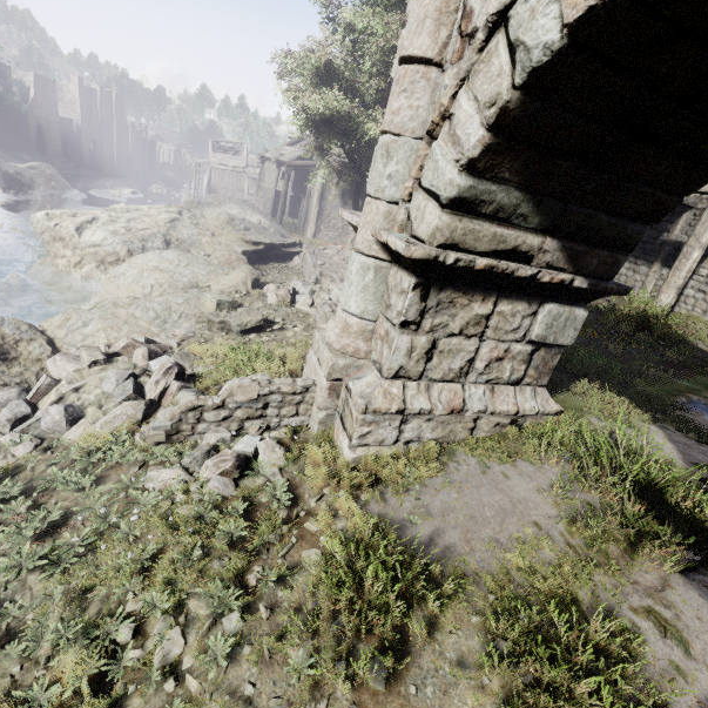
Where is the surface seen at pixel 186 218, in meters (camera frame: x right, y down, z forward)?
(-7.70, -6.20, 17.11)

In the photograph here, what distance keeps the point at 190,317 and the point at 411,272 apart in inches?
269

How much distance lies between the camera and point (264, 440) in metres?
4.57

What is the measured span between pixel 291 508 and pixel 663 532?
3.42 metres

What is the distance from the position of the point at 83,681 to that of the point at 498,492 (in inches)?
148

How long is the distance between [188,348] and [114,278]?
790 cm

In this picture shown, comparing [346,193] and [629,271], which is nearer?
[629,271]

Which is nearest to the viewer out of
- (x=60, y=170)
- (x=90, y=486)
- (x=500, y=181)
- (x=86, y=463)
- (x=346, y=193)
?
(x=500, y=181)

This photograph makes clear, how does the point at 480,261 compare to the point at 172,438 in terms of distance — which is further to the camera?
the point at 172,438

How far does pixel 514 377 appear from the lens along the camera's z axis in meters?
4.96

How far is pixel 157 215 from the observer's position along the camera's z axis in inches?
632

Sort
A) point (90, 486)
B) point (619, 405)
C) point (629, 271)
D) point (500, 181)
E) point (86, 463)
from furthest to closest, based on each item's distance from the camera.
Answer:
point (629, 271) > point (619, 405) > point (86, 463) > point (90, 486) > point (500, 181)

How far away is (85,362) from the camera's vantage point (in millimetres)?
6450

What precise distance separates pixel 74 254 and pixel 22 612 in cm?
1384

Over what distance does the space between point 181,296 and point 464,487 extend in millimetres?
8735

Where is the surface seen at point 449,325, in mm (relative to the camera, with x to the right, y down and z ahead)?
(1073, -320, 4239)

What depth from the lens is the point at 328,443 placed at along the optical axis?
4.63 meters

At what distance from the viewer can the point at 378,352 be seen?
4.49 m

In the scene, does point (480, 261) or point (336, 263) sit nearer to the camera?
point (480, 261)

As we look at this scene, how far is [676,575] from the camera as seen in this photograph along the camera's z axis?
130 inches

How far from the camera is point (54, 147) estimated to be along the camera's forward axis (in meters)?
53.9

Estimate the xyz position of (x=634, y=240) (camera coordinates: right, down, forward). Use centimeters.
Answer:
(310, -126, 414)

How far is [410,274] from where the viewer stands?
3.90 meters
